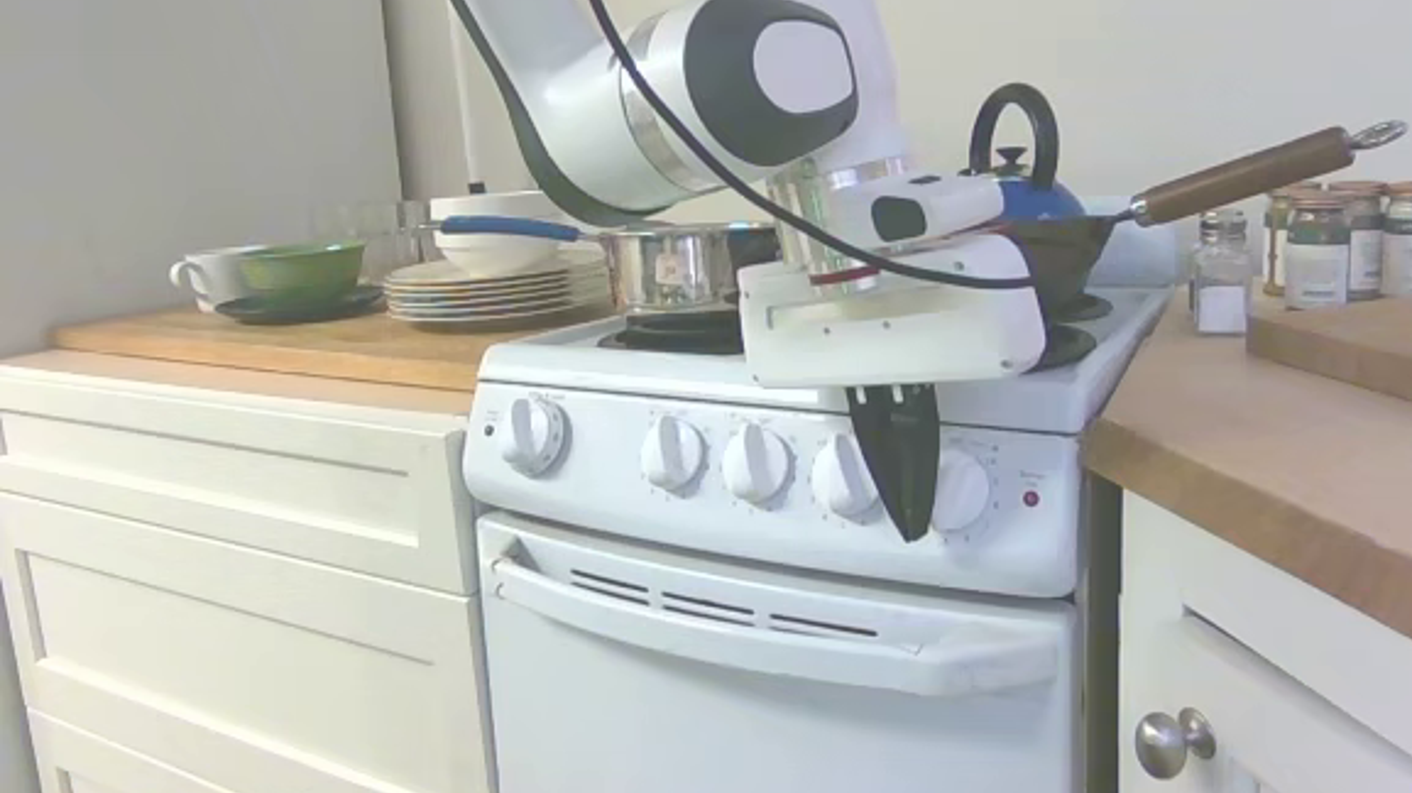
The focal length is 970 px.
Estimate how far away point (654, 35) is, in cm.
45.3
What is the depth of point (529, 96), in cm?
50.4
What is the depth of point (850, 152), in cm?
51.5
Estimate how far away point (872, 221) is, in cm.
50.5
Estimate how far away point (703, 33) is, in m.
0.435
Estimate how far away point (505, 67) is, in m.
0.504
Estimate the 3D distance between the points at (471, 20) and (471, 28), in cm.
0.5
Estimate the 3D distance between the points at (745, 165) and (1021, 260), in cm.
15.7
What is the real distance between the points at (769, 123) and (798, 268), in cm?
14.5
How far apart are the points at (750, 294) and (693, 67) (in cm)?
20.3
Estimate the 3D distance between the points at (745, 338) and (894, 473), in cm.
12.7
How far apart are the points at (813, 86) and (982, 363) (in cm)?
16.4
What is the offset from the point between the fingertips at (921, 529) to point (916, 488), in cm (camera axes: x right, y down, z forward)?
-0.5, -2.9, -1.9
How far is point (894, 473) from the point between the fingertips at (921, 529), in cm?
4.0
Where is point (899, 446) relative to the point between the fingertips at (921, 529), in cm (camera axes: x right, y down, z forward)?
-1.5, -5.2, -1.7
